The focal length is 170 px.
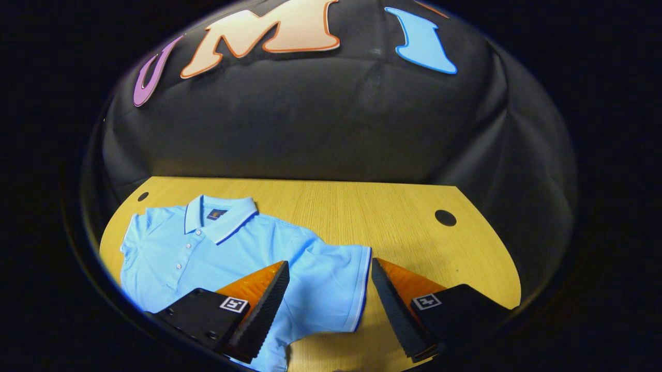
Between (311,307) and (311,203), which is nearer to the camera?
(311,307)

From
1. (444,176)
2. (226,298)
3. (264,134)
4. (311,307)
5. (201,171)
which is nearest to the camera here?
(226,298)

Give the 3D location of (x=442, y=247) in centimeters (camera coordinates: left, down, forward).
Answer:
(-18.6, 10.8, 21.6)

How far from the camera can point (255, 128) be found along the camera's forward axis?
291 millimetres

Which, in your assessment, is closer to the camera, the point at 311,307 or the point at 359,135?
the point at 311,307

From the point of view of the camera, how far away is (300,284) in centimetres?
17.1

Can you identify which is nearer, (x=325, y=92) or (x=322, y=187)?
(x=325, y=92)

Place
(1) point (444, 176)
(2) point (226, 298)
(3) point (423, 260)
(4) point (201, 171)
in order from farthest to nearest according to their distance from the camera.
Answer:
(1) point (444, 176) → (4) point (201, 171) → (3) point (423, 260) → (2) point (226, 298)

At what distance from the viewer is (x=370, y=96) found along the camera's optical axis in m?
0.262

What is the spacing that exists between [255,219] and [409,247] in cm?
26.5

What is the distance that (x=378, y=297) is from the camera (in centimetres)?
15.5

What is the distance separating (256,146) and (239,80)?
172mm

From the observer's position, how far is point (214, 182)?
0.358m

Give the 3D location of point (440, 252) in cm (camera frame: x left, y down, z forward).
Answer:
(-17.6, 11.5, 20.6)

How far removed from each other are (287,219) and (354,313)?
19.9cm

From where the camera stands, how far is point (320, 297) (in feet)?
0.513

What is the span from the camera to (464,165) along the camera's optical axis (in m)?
0.389

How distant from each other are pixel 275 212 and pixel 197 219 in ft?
0.543

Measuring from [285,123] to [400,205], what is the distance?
293 mm

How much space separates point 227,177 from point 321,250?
33.0cm

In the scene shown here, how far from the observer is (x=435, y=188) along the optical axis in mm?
377

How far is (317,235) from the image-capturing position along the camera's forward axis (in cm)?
24.5

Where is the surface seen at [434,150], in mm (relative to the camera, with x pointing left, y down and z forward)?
(-259, -113, 346)
